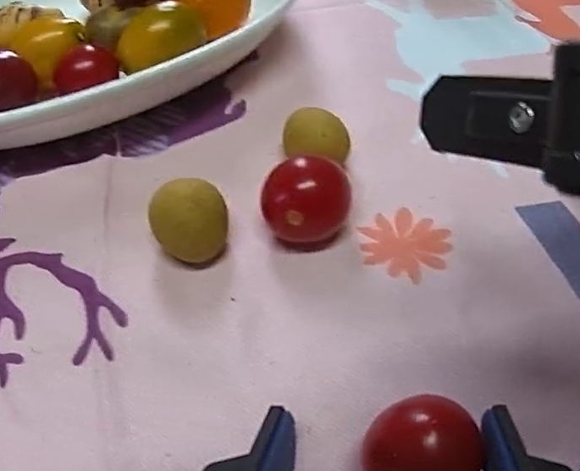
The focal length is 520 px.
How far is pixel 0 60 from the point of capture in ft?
0.634

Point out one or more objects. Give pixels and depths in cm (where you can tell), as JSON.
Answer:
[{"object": "white oval dish", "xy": [266, 1]}, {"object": "red cherry tomato", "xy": [424, 455], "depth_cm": 10.2}]

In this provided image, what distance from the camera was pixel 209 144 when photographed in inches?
8.53

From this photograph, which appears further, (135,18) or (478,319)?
(135,18)

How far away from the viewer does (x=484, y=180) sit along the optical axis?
20.1cm

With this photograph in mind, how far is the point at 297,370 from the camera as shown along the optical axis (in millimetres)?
145

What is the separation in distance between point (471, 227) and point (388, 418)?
3.75 inches

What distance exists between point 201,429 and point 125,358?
0.109 ft

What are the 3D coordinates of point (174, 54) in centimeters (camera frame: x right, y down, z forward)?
(-5.3, -8.0, 21.8)

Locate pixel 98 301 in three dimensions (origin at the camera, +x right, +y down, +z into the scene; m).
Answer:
(-0.063, 0.020, 0.161)

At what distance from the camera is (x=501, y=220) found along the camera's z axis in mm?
185

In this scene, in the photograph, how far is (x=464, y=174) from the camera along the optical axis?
0.668ft

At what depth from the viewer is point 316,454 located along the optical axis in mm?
128

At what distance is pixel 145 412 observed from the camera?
0.449 ft

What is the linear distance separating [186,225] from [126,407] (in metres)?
0.058

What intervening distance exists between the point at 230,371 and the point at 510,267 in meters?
0.102

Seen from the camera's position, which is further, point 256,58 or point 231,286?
point 256,58

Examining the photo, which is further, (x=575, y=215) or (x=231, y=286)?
(x=575, y=215)
